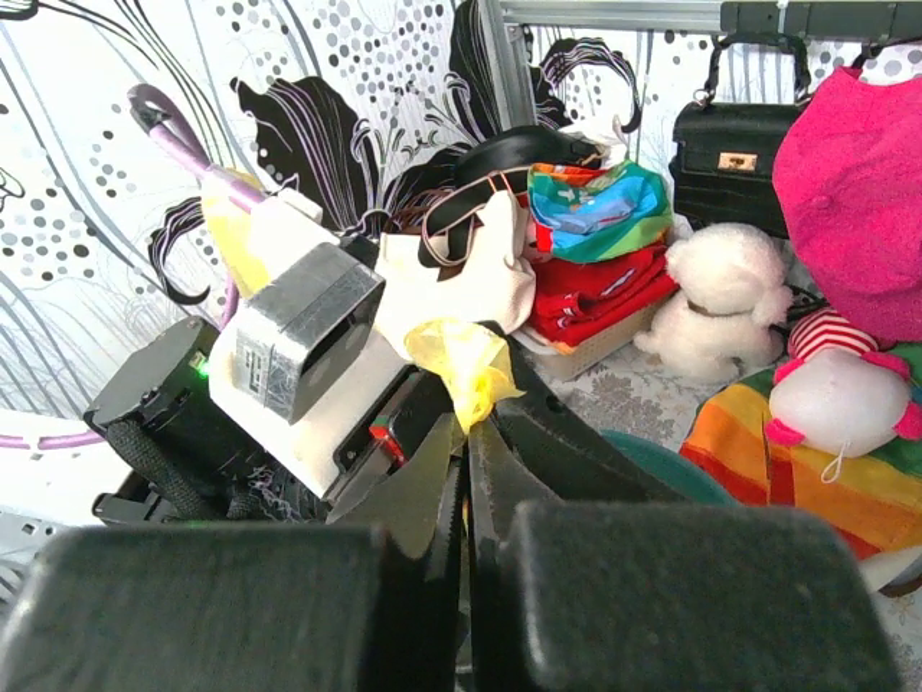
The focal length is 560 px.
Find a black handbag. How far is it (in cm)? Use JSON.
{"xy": [728, 143], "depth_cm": 60.9}
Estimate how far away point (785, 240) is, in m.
0.681
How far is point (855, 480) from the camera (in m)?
0.562
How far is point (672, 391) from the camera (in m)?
0.762
